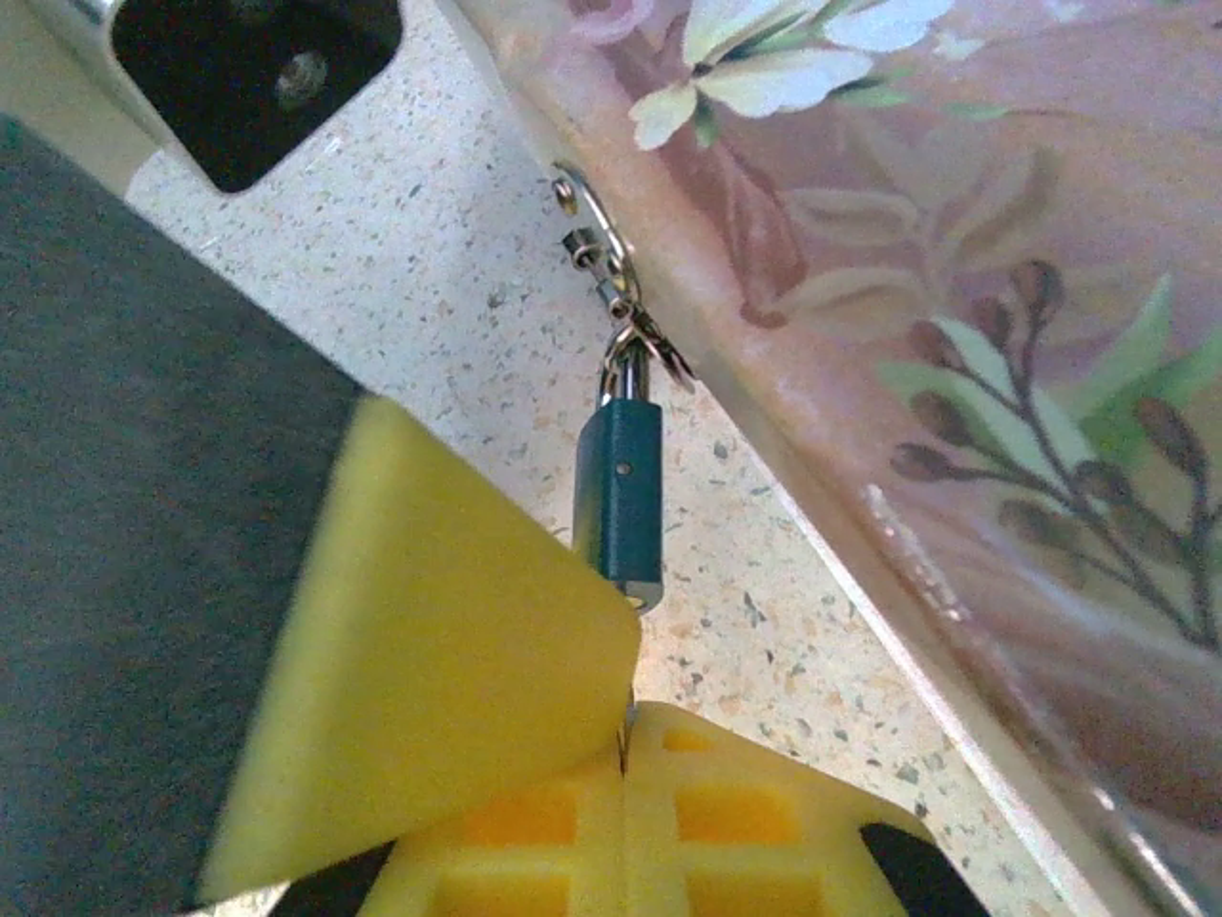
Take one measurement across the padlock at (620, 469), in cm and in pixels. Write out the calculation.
True span: about 1.2 cm
Opposite edges: (577, 469), (661, 469)
Span in pixels = 661 - 577 = 84 px
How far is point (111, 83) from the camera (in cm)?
9.9
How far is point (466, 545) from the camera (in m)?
0.055
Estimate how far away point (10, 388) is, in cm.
3.9
